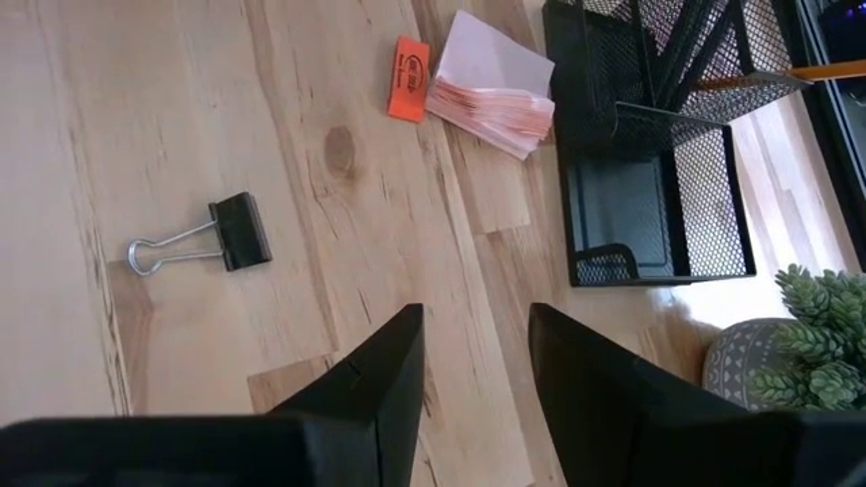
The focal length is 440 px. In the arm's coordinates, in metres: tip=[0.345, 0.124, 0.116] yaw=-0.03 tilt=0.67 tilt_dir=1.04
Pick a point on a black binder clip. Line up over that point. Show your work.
Black binder clip: at (233, 233)
Spot straight below the gripper: (376, 330)
Offset right in the image ~ -0.069 m
Offset up in the image ~ 0.042 m
Image right, in the arm's axes = (cos(yaw), sin(yaw)) = (cos(-0.03), sin(-0.03)) = (1.000, -0.030)
Image up, in the arm's axes = (-sin(yaw), cos(yaw)) = (0.030, 1.000)
Move = offset right * image right + offset up * image up = -0.069 * (1.000, -0.030) + 0.042 * (0.030, 1.000) = (-0.068, 0.044) m
Target = tip + move = (0.345, 0.124) + (-0.068, 0.044) = (0.277, 0.168) m
Distance to move = sqrt((-0.068)**2 + 0.044**2) = 0.081 m
Lined up before the move (within 0.02 m)? 0.081 >= 0.02, so no
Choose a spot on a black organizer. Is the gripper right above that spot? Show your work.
Black organizer: at (661, 176)
Spot straight below the gripper: (376, 330)
Offset right in the image ~ 0.214 m
Offset up in the image ~ 0.116 m
Image right, in the arm's axes = (cos(yaw), sin(yaw)) = (cos(-0.03), sin(-0.03)) = (1.000, -0.030)
Image up, in the arm's axes = (-sin(yaw), cos(yaw)) = (0.030, 1.000)
Move = offset right * image right + offset up * image up = 0.214 * (1.000, -0.030) + 0.116 * (0.030, 1.000) = (0.217, 0.110) m
Target = tip + move = (0.345, 0.124) + (0.217, 0.110) = (0.562, 0.234) m
Distance to move = sqrt(0.217**2 + 0.110**2) = 0.243 m
Lined up (within 0.02 m)? 0.243 >= 0.02, so no
